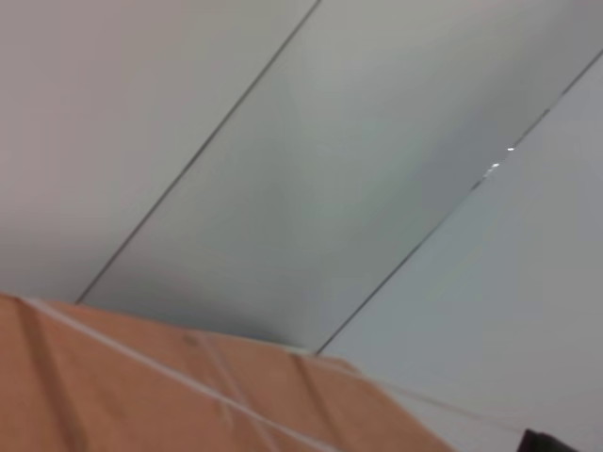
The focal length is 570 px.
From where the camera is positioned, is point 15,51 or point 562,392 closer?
point 15,51

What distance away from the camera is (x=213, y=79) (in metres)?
0.589

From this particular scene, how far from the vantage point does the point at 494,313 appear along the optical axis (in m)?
0.754

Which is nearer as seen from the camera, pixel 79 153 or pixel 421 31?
pixel 79 153

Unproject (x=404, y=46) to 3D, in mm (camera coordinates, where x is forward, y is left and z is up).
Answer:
(660, -125, 208)

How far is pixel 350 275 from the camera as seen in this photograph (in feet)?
2.695

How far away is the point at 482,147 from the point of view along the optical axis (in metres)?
0.781

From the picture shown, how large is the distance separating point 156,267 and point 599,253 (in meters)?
0.536

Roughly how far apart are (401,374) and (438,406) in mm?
65

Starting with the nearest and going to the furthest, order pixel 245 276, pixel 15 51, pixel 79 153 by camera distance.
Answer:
pixel 15 51, pixel 79 153, pixel 245 276

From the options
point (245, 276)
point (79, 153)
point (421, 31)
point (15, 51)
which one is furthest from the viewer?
point (245, 276)

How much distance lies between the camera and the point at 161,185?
2.076ft

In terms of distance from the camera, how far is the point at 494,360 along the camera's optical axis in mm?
740

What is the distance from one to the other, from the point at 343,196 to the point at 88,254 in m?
0.318

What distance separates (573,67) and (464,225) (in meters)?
0.248

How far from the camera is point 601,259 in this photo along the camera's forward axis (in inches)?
27.63

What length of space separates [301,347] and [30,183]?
0.458 metres

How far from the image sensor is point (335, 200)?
74.1 cm

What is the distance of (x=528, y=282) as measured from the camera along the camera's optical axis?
0.741 m

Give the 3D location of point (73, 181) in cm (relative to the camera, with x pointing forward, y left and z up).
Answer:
(58.3, 22.3, 4.8)

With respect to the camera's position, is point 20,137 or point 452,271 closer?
point 20,137

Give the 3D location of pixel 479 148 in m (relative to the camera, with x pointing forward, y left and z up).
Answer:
(0.780, -0.248, 0.109)

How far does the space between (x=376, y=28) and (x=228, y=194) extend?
249mm
